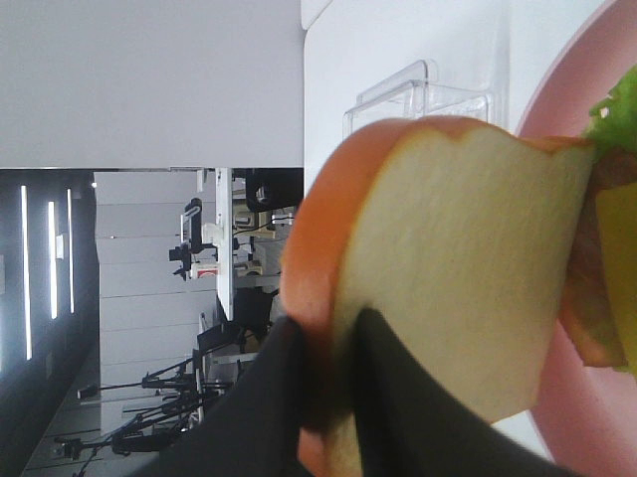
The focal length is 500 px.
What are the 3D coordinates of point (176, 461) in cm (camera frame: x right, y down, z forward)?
(-1.8, 3.1, 6.4)

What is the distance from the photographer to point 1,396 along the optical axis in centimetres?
450.7

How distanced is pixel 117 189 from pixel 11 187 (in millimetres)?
957

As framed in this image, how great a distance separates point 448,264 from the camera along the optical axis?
4.88 inches

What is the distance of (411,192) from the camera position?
107 millimetres

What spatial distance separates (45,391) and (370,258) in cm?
574.0

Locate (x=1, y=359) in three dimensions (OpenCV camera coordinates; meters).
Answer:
(-2.860, 1.261, 4.538)

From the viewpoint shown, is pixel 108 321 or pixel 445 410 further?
pixel 108 321

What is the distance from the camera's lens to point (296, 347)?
100 millimetres

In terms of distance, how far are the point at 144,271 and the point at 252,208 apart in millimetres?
3840

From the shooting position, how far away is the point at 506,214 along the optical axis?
0.142 m

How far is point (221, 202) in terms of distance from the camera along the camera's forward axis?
7.799 feet

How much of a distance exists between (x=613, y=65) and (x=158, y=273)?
5208mm

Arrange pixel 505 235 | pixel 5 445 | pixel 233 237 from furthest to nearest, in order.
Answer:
pixel 5 445 → pixel 233 237 → pixel 505 235

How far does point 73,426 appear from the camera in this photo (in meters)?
4.820

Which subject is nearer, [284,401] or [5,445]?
[284,401]

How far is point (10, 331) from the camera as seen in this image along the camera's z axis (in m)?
4.726

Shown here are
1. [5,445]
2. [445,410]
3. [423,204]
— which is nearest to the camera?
[445,410]

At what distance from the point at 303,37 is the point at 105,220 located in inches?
184.81

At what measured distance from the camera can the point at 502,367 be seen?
15.9 cm

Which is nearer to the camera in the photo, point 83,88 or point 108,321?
point 83,88

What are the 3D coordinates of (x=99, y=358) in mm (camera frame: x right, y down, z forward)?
(-2159, 1367, 4949)

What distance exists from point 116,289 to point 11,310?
0.948 metres
